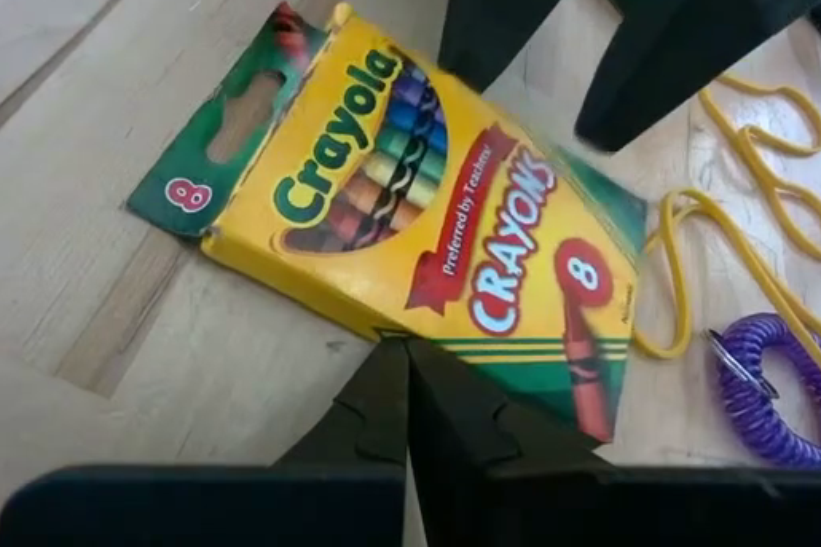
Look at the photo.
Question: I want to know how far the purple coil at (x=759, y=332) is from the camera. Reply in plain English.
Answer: The distance from the camera to the purple coil at (x=759, y=332) is 6.1 inches.

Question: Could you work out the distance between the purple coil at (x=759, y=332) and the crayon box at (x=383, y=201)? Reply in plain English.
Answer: The distance separating the purple coil at (x=759, y=332) and the crayon box at (x=383, y=201) is roughly 5.2 inches.

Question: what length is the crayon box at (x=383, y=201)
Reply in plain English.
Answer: The real-world length of the crayon box at (x=383, y=201) comes to approximately 4.3 inches.

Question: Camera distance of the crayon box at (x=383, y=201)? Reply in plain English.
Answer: The depth of the crayon box at (x=383, y=201) is 4.1 inches.

